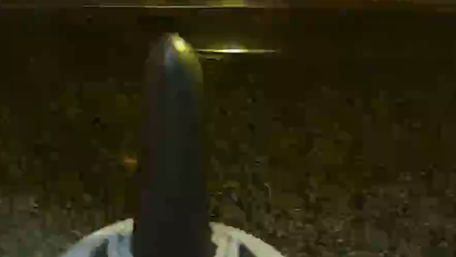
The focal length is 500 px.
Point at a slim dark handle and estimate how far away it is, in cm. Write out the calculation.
Location: (170, 234)
Edge pixels: (132, 236), (210, 236)
Size in pixels = 210 − 132 = 78 px
Real size ≈ 1.6 cm
Depth = focal length × real size / size in pixels = 500 × 1.6 / 78 = 10.3 cm
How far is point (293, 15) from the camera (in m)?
0.59
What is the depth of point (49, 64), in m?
0.56
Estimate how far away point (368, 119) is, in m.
0.61
